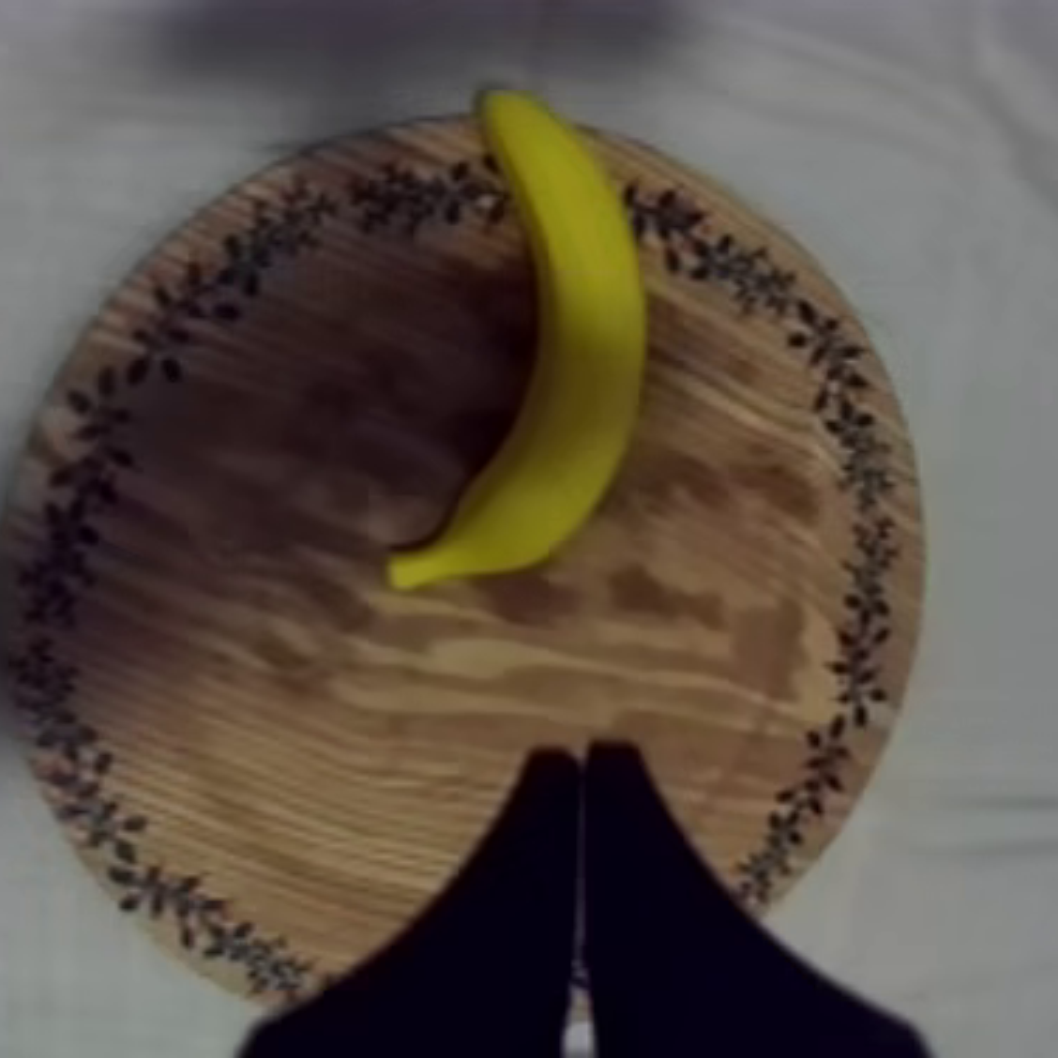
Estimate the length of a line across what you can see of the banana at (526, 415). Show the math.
True span ≈ 12.7 cm
Edges: (495, 573), (580, 142)
Span in pixels = √((580 − 495)² + (573 − 142)²) = 439 px
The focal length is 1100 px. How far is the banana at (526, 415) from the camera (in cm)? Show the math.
Depth = focal length × true span / span in pixels = 1100 × 12.7 / 439 = 31.8 cm
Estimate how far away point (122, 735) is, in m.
0.30
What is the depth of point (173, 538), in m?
0.30
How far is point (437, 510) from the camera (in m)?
0.33
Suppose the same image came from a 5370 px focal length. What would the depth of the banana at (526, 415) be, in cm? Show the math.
Depth = focal length × true span / span in pixels = 5370 × 12.7 / 439 = 155.4 cm
